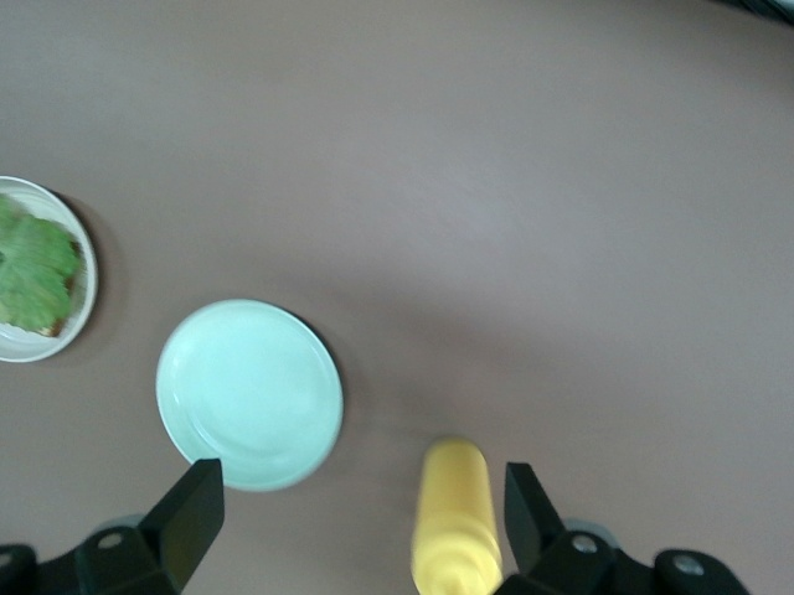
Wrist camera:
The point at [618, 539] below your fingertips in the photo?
yes
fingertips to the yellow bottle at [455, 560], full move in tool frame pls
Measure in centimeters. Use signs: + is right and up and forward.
5.0, -13.5, 14.5
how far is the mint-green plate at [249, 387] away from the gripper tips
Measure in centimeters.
37.8
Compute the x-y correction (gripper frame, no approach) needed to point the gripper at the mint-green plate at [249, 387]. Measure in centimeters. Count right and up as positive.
-14.5, -7.3
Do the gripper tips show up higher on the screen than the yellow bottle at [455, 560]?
yes
